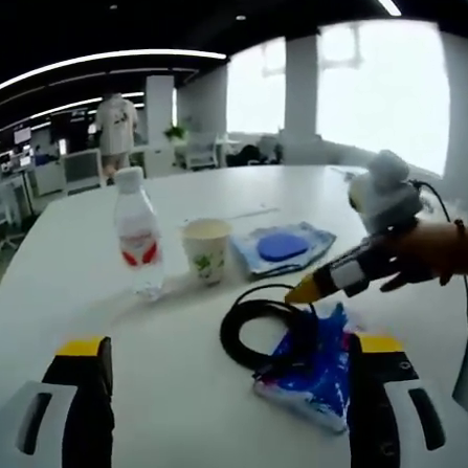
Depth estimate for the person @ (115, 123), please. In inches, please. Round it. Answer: Depth: 79 in.
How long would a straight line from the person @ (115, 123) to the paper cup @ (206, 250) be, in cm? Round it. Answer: approx 250 cm
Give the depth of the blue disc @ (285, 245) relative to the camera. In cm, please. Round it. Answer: Somewhere near 41 cm.
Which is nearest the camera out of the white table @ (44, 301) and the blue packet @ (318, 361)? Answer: The blue packet sits closer.
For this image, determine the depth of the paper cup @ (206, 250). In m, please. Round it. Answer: Close to 0.29 m.
